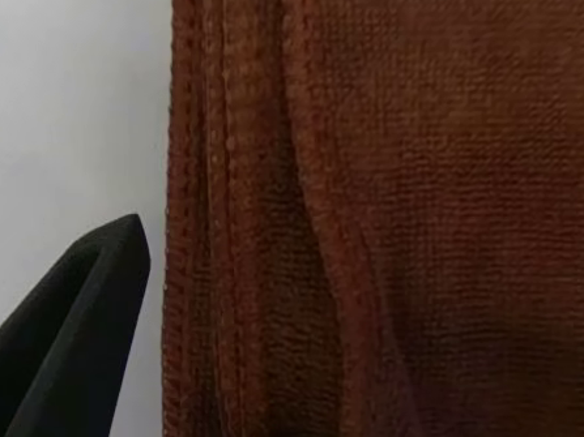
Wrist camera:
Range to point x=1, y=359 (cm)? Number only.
9.4
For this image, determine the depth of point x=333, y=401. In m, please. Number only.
0.126
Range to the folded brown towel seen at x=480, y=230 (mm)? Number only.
123
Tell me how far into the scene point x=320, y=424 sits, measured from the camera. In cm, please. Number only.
12.7
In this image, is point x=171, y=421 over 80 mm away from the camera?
Yes.
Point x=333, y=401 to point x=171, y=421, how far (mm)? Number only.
30
